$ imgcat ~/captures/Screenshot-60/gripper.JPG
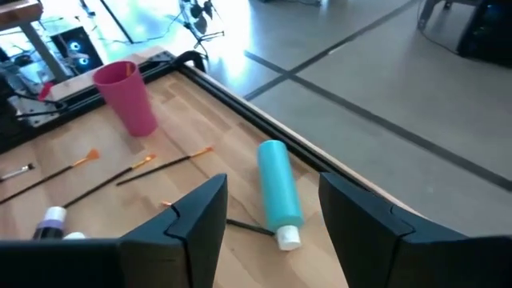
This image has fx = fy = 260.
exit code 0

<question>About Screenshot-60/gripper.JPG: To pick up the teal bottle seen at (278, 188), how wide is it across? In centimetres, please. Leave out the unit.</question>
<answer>5.1</answer>
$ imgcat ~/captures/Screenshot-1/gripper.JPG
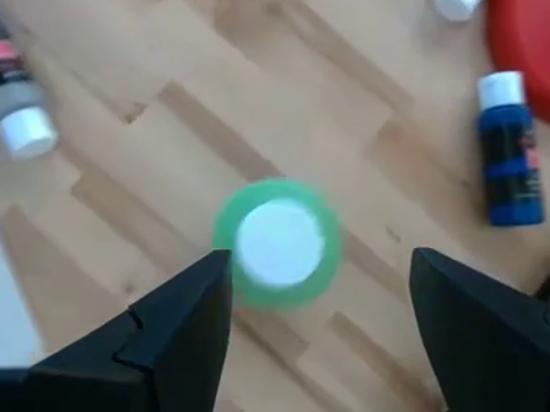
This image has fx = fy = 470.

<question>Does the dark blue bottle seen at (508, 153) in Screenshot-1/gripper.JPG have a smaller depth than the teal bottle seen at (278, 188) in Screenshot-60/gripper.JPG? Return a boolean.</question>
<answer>True</answer>
